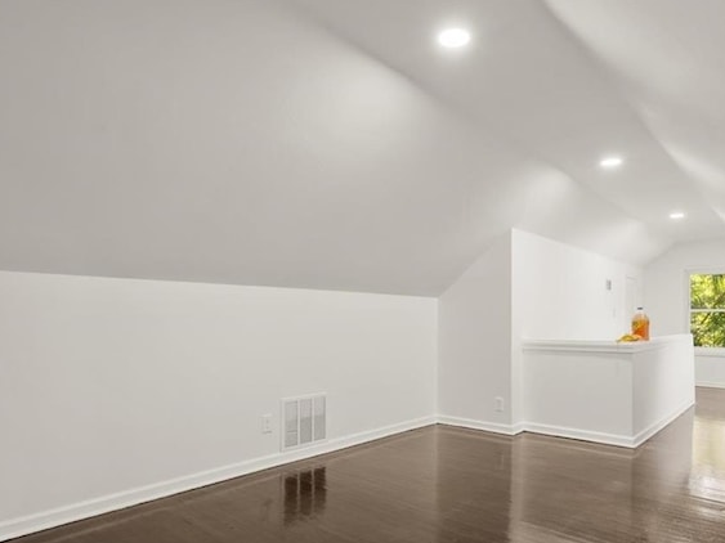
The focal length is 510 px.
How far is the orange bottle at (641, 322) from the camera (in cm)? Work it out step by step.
Edges: (640, 307), (640, 340)
True span ≈ 32.5 cm
Span in the image = 340 - 307 = 33 px
Distance from the camera = focal length · true span / span in the image = 510 · 32.5 / 33 = 502.3 cm
